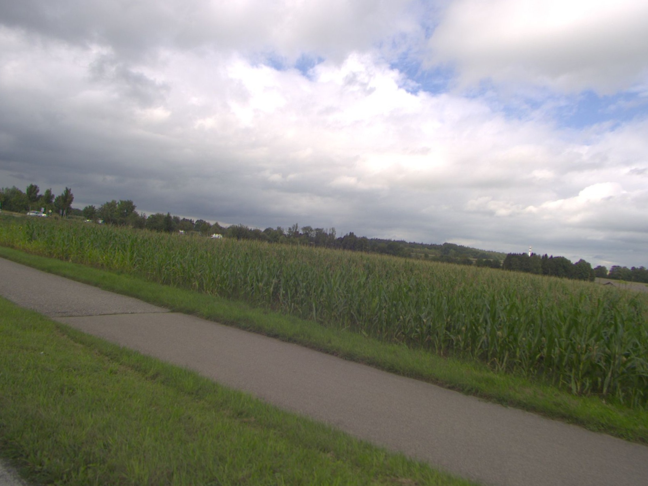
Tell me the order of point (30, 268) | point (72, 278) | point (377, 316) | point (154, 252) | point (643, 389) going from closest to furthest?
point (643, 389), point (377, 316), point (72, 278), point (30, 268), point (154, 252)

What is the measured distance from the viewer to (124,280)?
1219 cm

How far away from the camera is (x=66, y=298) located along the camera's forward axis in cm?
939

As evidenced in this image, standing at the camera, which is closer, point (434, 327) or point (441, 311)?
point (434, 327)

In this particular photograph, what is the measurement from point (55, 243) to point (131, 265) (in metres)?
5.79

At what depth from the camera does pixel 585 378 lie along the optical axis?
761 cm

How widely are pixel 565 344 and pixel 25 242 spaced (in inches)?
853

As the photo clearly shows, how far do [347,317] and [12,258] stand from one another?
1422 centimetres

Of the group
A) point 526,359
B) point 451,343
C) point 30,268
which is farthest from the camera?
point 30,268

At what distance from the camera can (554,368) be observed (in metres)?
8.58

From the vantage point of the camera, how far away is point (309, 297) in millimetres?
11896

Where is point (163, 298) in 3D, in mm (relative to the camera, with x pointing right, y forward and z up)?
(-4195, 10364, -1404)

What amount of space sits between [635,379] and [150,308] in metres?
10.6

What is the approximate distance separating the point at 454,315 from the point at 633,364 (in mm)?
3564

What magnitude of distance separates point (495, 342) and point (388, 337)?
2404 mm

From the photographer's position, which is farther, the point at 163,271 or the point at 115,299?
the point at 163,271

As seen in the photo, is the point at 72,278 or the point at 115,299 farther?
the point at 72,278

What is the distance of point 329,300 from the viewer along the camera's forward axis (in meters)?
9.63

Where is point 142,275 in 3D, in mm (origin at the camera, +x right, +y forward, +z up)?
(-6418, 14029, -1096)

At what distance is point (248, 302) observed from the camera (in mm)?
11267

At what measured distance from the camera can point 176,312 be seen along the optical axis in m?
9.58

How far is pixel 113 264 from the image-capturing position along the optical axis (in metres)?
15.6

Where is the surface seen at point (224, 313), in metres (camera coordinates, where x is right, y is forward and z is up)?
(-2.33, 9.33, -1.59)
